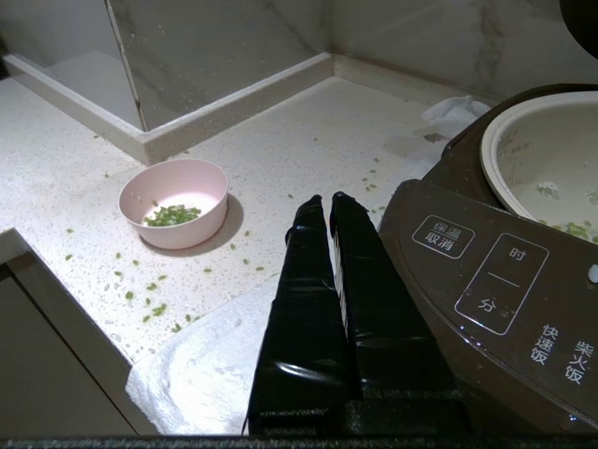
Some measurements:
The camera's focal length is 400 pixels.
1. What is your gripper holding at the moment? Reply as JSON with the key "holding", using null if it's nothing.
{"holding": null}
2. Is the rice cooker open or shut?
Open
3. What distance is the bowl @ (174, 202) from the camera at?
481 millimeters from the camera.
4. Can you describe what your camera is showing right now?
A black gripper is over a speckled white kitchen counter with scattered green bits, a pink bowl holding more of them, and an open brown rice cooker on the right.
5. If I'm looking through this camera, how far away is the spot at pixel (590, 147)?
Roughly 336 millimeters.
6. How far is the spot at pixel (24, 429) from me, looking through this camera?
I'd estimate 623 millimeters.
7. the dark brown rice cooker @ (524, 299) vs the spot at pixel (586, 55), which is further away
The spot at pixel (586, 55) lies farther out.
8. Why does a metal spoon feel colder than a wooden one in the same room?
Metal conducts heat away from your hand faster than wood does.
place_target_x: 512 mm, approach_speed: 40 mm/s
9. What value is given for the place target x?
512 mm
